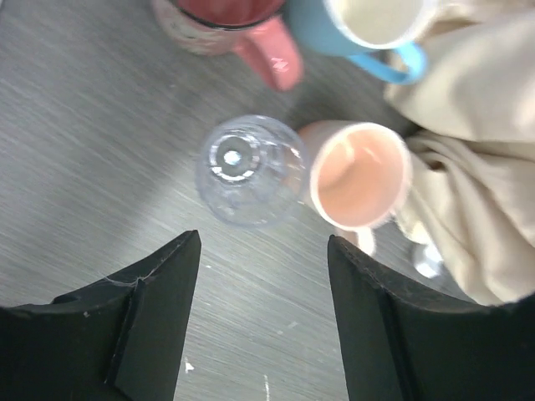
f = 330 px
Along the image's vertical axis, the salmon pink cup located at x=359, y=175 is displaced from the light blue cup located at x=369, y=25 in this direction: down.
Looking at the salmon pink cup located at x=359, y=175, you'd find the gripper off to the left in this shot.
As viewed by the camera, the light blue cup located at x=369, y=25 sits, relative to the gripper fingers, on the right.
